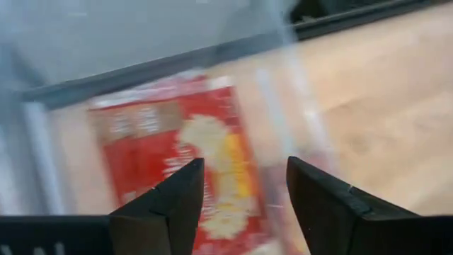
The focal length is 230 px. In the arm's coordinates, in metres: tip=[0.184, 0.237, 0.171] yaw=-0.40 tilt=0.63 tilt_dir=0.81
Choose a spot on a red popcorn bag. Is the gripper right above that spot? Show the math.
Red popcorn bag: pixel (157, 157)
Where the gripper would land: (210, 177)
Error right in the image ≈ -0.049 m
Error up in the image ≈ 0.018 m
Image right, in the arm's axes = (cos(yaw), sin(yaw)) = (cos(-0.40), sin(-0.40)) = (0.921, -0.389)
Image up, in the arm's axes = (-sin(yaw), cos(yaw)) = (0.389, 0.921)
Move = error right × image right + error up × image up = -0.049 × (0.921, -0.389) + 0.018 × (0.389, 0.921) = (-0.038, 0.036) m
Goal = tip + move = (0.184, 0.237) + (-0.038, 0.036) = (0.146, 0.273) m
Length of the move = √((-0.038)² + 0.036²) = 0.052 m
Lined up (within 0.02 m)? 0.052 ≥ 0.02, so no
